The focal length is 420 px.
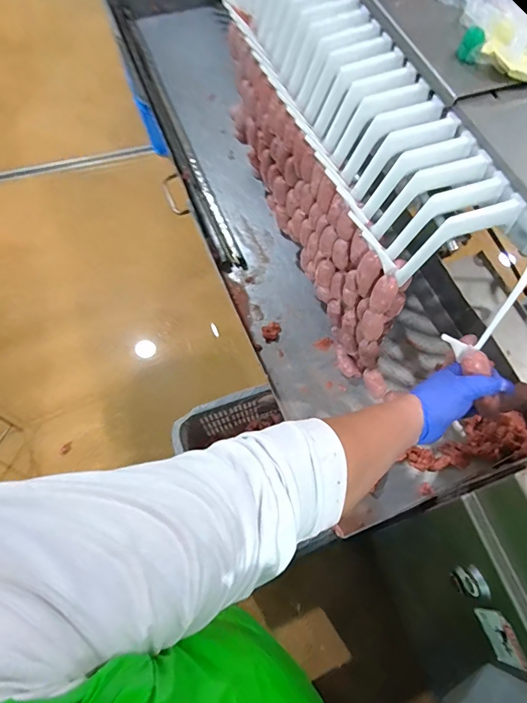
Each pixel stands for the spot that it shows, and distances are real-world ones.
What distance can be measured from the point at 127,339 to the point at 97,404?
10.06 inches

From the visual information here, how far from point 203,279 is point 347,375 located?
1.054 m

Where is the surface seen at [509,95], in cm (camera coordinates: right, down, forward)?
(33.1, -34.0, 53.7)

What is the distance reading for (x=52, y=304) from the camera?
5.642 ft

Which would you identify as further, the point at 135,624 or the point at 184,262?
the point at 184,262

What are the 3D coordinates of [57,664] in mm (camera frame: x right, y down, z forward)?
(-75, 117, 165)

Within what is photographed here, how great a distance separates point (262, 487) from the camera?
320 mm

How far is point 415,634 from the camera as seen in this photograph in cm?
105.0

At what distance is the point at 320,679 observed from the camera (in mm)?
1137

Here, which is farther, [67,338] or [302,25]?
[67,338]

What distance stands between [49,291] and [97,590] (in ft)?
5.772

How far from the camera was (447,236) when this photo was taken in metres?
0.489

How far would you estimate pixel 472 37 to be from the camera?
0.537m

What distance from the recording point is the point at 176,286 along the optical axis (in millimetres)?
1739

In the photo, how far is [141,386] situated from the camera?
1.596 meters

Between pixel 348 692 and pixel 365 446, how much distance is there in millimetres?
1109

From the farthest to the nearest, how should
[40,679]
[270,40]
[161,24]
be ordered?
[161,24], [270,40], [40,679]

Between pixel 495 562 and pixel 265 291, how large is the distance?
65.3cm

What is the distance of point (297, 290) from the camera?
911mm

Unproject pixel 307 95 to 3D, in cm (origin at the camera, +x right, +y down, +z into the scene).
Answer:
(7.8, -41.0, 69.1)

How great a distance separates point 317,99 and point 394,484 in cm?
64.6

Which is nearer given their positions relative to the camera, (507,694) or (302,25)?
(507,694)

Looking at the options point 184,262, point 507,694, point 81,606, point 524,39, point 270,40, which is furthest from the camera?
point 184,262
